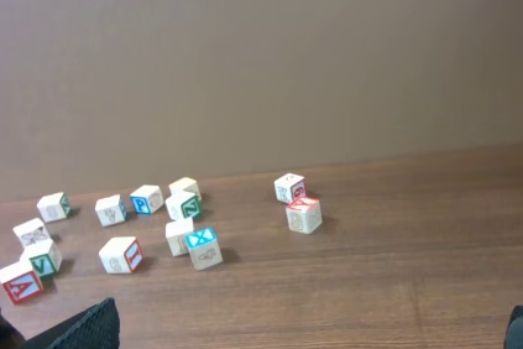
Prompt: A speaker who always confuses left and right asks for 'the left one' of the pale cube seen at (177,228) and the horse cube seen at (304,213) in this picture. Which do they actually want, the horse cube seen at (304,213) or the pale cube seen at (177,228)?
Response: the horse cube

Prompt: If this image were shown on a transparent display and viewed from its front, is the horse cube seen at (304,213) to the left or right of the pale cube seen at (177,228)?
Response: right

